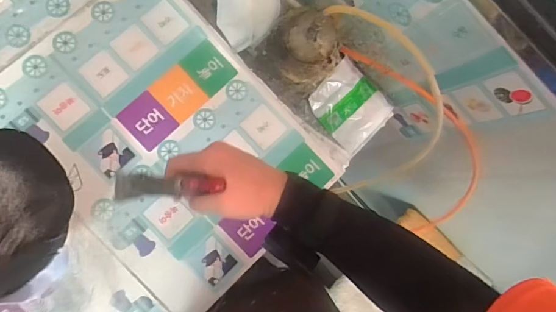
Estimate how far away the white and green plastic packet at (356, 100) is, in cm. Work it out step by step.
Edge pixels: (324, 80), (376, 132)
True span ≈ 13.9 cm
Span in the image = sqrt((376 - 324)^2 + (132 - 80)^2) = 74 px
Focal length ≈ 400 px
Depth = focal length * true span / span in the image = 400 * 13.9 / 74 = 75.1 cm
